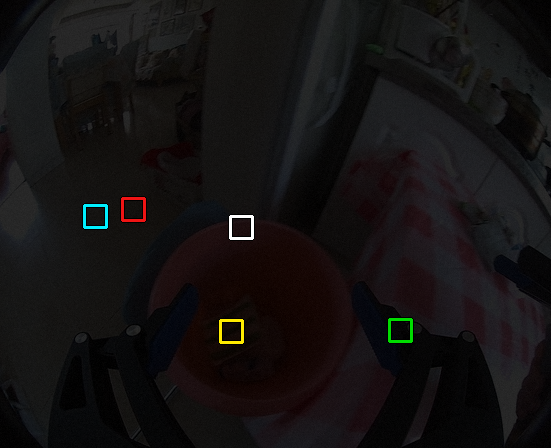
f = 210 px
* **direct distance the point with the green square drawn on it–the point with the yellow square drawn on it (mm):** 332
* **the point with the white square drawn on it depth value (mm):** 266
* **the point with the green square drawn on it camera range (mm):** 67
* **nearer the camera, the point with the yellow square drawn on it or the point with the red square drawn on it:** point with the yellow square drawn on it
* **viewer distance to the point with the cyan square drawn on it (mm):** 812
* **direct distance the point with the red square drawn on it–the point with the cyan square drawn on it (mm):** 249
